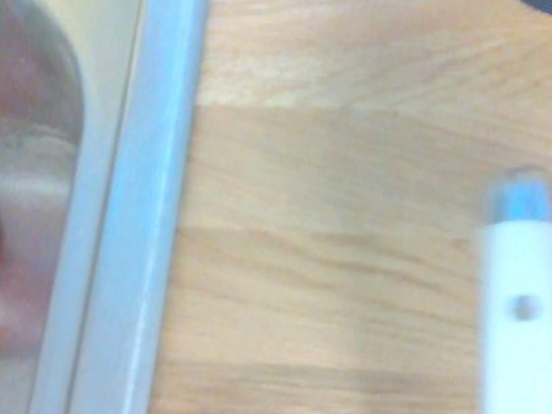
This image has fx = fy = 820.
the point at [3, 145] depth from viewpoint (inches): 20.0
shallower of the white handle near [524, 365] and the point at [202, 254]: white handle near [524, 365]
the point at [132, 98] distance from viewpoint (inches): 12.7
the point at [246, 231] depth (inches): 12.0
depth reading for the point at [121, 110] (inches): 12.8
line length the white handle near [524, 365] to the point at [3, 145] (inches): 16.9
the point at [212, 117] to the point at [246, 231] straight line (inches): 1.9
